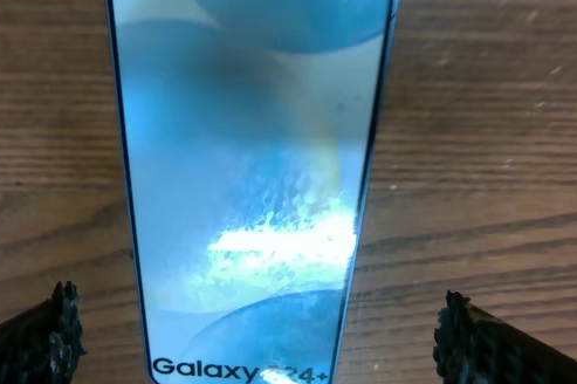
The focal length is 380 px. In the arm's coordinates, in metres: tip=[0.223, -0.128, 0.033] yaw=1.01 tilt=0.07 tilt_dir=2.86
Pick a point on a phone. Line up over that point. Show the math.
Phone: pixel (252, 49)
Where the gripper would land: (263, 247)
Gap right in the image ≈ -0.004 m
Gap up in the image ≈ 0.063 m
Image right, in the arm's axes = (cos(yaw), sin(yaw)) = (cos(1.01), sin(1.01)) = (0.532, 0.847)
Image up, in the arm's axes = (-sin(yaw), cos(yaw)) = (-0.847, 0.532)
Move = gap right × image right + gap up × image up = -0.004 × (0.532, 0.847) + 0.063 × (-0.847, 0.532) = (-0.055, 0.030) m
Target = tip + move = (0.223, -0.128) + (-0.055, 0.030) = (0.168, -0.098) m
Length of the move = √((-0.055)² + 0.030²) = 0.063 m
Lined up to begin with (within 0.02 m)? 0.063 ≥ 0.02, so no
